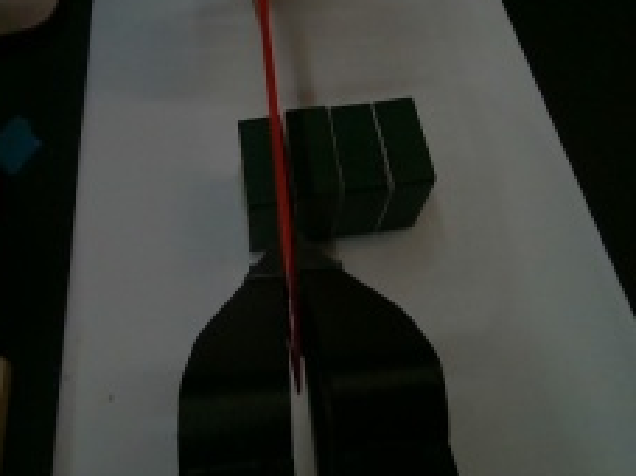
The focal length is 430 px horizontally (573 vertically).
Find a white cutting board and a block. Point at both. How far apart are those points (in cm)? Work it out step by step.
White cutting board: at (505, 267), depth ~ 21.5 cm
Block: at (365, 183), depth ~ 18.8 cm
Offset in the image plane ~ 8.2 cm
Depth offset = 21.5 - 18.8 = 2.7 cm
Distance = sqrt(offset in the image plane**2 + depth offset**2) = sqrt(8.2**2 + 2.7**2) = 8.6 cm
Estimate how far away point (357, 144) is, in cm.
19.5
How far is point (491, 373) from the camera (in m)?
0.195
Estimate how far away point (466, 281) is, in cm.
21.2
